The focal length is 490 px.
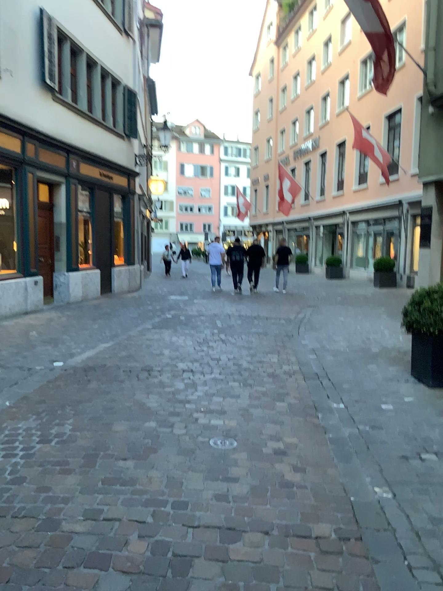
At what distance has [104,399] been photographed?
422 centimetres

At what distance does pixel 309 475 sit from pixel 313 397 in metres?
1.62

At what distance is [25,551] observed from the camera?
6.79ft

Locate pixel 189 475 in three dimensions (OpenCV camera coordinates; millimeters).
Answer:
(-179, 1061, 2799)

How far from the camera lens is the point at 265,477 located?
281cm

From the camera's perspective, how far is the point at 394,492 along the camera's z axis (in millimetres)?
2758

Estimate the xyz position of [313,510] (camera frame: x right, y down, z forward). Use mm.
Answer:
(471, 1117, 2484)

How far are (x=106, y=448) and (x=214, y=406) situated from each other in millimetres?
1140

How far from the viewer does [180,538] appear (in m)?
2.18

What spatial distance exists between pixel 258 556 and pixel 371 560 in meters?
0.49

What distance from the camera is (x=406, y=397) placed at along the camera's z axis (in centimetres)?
448

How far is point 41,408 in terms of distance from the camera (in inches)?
158

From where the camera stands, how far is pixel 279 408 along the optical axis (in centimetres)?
409

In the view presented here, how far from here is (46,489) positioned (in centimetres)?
261

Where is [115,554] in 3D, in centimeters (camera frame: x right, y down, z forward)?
(-44, 110, 204)
